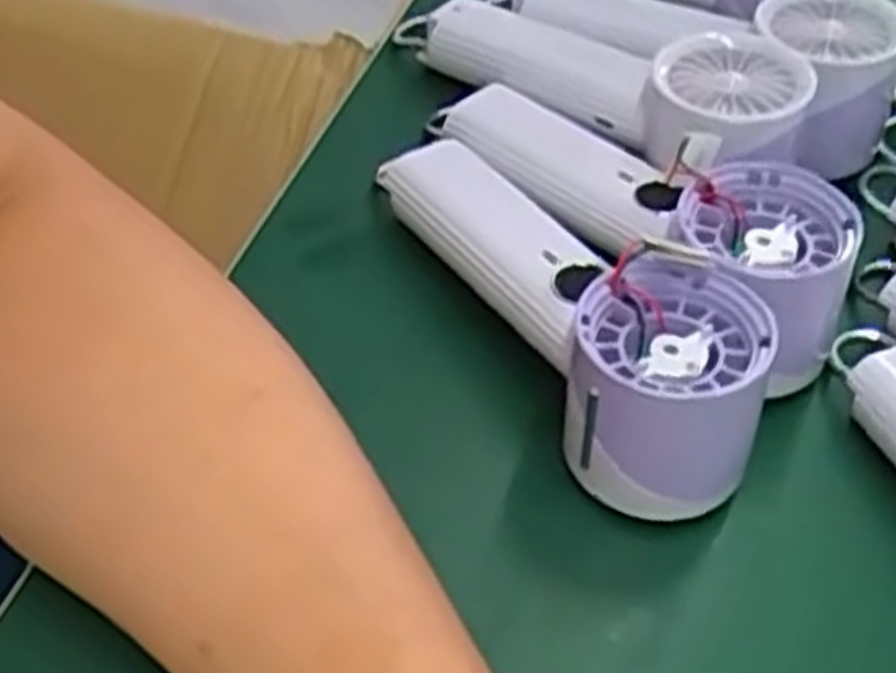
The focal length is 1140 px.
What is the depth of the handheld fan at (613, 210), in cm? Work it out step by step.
Edge pixels: (473, 91), (823, 366)
Real size ~ 17.1 cm
Size in pixels = sqrt((823 - 473)**2 + (366 - 91)**2) = 445 px
Depth = focal length * real size / size in pixels = 1140 * 17.1 / 445 = 43.8 cm
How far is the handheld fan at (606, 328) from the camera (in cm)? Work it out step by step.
Edge pixels: (442, 139), (698, 518)
Real size ~ 16.2 cm
Size in pixels = sqrt((698 - 442)**2 + (518 - 139)**2) = 457 px
Depth = focal length * real size / size in pixels = 1140 * 16.2 / 457 = 40.4 cm
